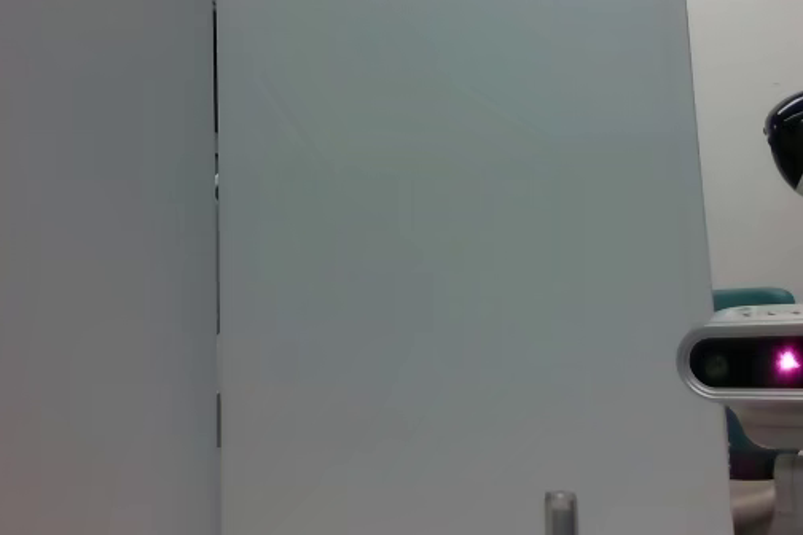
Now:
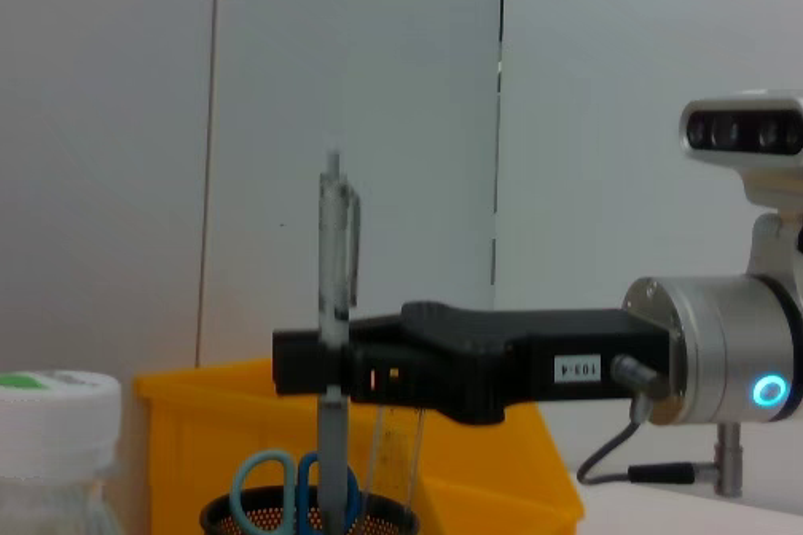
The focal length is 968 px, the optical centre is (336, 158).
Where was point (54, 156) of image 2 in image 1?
out of view
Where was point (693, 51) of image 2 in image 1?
[415, 178]
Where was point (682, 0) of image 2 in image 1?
[401, 125]
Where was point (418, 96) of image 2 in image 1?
[122, 241]
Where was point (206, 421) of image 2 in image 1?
out of view
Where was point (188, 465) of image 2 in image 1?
out of view
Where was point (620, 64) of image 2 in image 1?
[343, 192]
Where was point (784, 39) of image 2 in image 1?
[502, 164]
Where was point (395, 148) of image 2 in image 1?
[95, 307]
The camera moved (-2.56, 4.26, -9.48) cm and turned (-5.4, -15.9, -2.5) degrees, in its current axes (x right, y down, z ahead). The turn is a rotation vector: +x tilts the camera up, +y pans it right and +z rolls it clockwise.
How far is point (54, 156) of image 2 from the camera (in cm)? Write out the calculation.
Match in image 1: out of view, so can't triangulate
Depth ≈ 51.4 cm
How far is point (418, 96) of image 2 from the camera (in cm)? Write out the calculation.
Match in image 1: (122, 241)
Lens distortion: small
Without the rotation = (122, 241) rotated by (5.4, 15.9, 2.5) degrees = (393, 145)
Disparity in y = 145 − 96 = 49 px
Pixels from centre = 145 − 158 = -13 px
Depth = (focal length × move down − pixels from centre × move ahead) ÷ disparity = (968 × 4.26 − (-13) × (-9.48)) ÷ 49 = (4123.68 − 123.24) ÷ 49 = 4000.44 ÷ 49 = 81.6 cm
